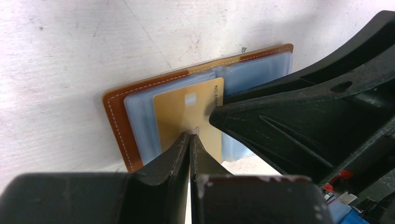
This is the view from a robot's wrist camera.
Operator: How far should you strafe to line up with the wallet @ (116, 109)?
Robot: Left by 0.044 m
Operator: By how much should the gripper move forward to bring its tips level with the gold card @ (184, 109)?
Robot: Roughly 0.011 m
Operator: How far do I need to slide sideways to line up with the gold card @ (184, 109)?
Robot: Left by 0.004 m
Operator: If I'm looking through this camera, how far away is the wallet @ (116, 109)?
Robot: Roughly 0.123 m
